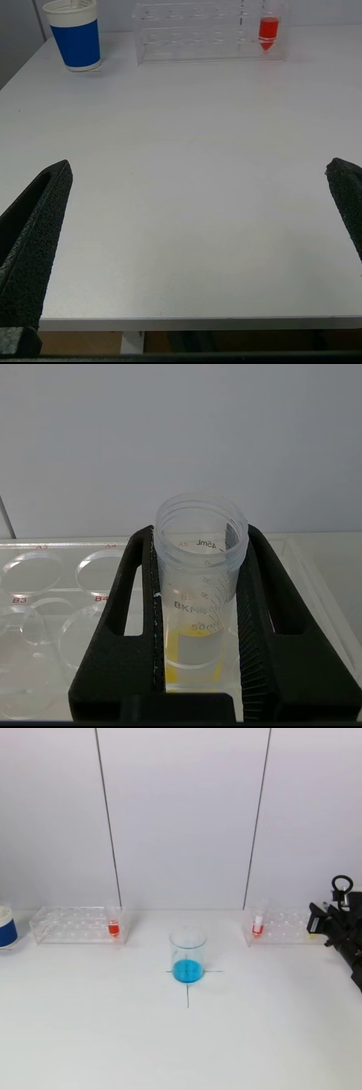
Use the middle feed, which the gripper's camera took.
Question: How far is it from the tube near (200, 565) over to point (186, 453)?
Answer: 164 mm

Question: How far away does the tube near (200, 565) sit from the point where this was shot?
Answer: 102 mm

Question: Could you estimate how far point (106, 466) is from the camera?
Answer: 250 mm

Question: Which is nearest the camera out of point (79, 631) and point (186, 453)?
Answer: point (79, 631)

